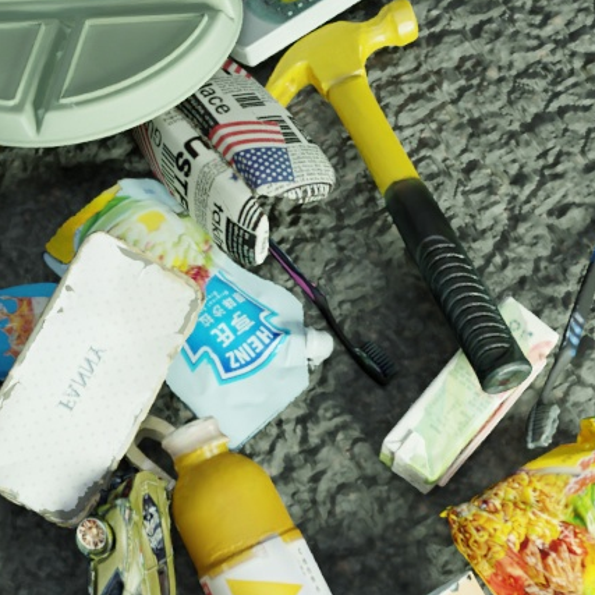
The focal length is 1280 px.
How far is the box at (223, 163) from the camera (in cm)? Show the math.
Edges: (143, 124), (265, 257)
Physical span ≈ 11.9 cm
Span in the image = sqrt((265 - 143)^2 + (257 - 124)^2) = 180 px
Distance from the camera = focal length * physical span / span in the image = 1280 * 11.9 / 180 = 84.6 cm
